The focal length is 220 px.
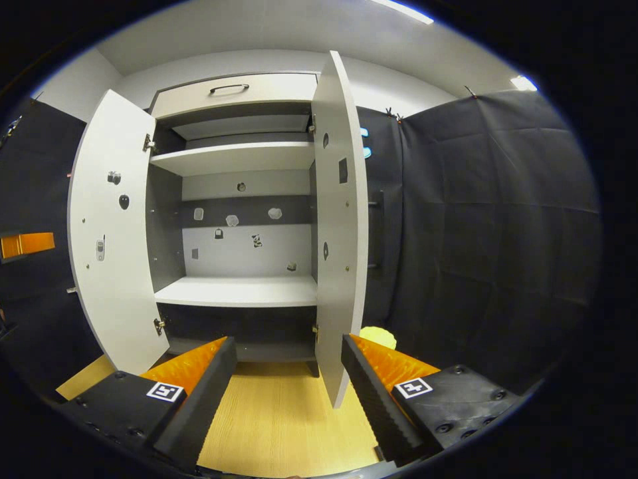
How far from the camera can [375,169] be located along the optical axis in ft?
2.954

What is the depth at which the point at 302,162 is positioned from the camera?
62.2cm

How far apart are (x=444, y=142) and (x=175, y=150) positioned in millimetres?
1114

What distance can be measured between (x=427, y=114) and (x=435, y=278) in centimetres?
90.2

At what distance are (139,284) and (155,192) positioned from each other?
0.307m

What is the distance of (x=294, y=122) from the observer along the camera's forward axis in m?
0.607

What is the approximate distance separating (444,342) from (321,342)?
0.667 m

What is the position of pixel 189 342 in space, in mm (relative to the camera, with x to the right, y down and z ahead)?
(-408, 385, 523)

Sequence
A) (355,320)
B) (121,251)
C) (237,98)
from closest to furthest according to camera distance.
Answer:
(355,320)
(121,251)
(237,98)

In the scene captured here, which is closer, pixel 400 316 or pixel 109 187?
pixel 109 187

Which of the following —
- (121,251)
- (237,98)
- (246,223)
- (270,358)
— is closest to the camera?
(121,251)

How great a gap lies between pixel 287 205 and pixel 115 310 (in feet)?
2.105

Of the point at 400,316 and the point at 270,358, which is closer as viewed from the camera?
the point at 270,358

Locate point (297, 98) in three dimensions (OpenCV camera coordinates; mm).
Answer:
(-38, -417, 440)

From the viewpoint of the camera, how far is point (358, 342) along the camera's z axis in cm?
12.8

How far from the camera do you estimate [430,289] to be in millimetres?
846

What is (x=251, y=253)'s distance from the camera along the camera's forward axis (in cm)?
73.2

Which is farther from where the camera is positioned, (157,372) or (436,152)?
(436,152)

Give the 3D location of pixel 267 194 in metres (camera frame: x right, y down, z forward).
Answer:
(-0.178, -0.181, 0.717)

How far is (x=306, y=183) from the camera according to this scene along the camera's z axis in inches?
28.77

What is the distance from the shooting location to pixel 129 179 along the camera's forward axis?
1.110ft

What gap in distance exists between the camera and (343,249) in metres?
0.305

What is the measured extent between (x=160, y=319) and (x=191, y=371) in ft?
1.897
